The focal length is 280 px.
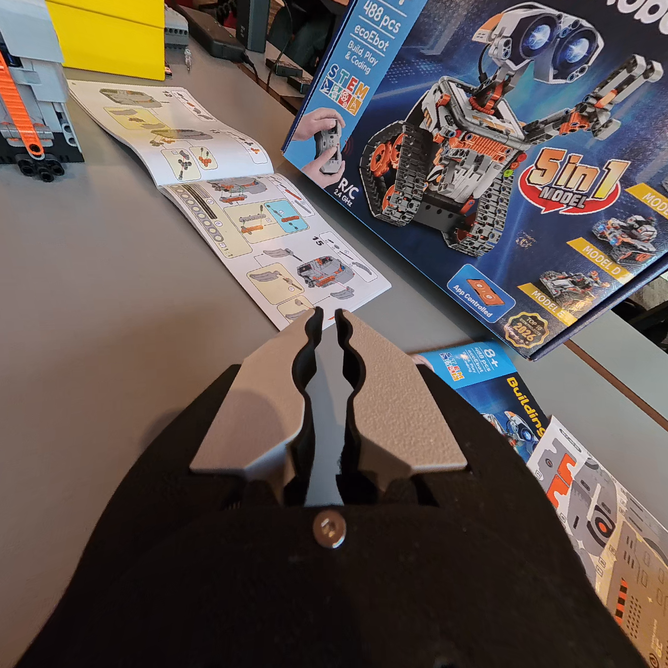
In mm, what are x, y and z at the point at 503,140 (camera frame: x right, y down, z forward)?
(128, -147, 213)

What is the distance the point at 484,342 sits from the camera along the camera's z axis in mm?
261

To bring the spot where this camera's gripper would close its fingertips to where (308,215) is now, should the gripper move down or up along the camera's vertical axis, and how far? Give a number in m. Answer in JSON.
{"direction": "up", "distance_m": 0.107}

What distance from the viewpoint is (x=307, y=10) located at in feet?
5.753

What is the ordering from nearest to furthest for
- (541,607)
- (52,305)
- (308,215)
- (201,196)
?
(541,607)
(52,305)
(201,196)
(308,215)

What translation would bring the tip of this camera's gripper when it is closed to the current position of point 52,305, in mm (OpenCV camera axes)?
(-158, -3, 5)

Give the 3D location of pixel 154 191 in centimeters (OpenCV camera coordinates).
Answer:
(-15.2, -12.1, 23.7)

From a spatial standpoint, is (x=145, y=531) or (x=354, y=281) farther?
(x=354, y=281)

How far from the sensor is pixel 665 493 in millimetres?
238

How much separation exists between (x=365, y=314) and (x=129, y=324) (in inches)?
6.54

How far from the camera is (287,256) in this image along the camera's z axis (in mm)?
244

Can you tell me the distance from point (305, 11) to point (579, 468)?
2645 millimetres

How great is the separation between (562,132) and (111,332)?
0.323m

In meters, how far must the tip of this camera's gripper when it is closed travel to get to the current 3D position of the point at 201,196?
0.177

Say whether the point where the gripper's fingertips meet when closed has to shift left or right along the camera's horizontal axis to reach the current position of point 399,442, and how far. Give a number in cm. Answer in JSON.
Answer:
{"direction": "right", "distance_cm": 1.8}

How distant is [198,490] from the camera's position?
0.060 metres

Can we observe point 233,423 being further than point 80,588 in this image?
Yes

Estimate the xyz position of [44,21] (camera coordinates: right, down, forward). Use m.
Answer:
(-0.159, -0.171, 0.153)

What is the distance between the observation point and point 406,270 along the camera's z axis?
0.295 m

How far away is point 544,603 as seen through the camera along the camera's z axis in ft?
0.137

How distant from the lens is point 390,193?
0.845 ft

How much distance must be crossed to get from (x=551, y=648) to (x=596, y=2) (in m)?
0.320

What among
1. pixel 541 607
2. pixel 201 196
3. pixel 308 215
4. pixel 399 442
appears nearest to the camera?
pixel 541 607

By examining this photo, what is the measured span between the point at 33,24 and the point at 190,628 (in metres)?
0.278

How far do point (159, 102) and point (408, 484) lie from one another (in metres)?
0.443

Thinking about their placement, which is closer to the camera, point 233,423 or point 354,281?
point 233,423

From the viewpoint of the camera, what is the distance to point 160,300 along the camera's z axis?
18.3cm
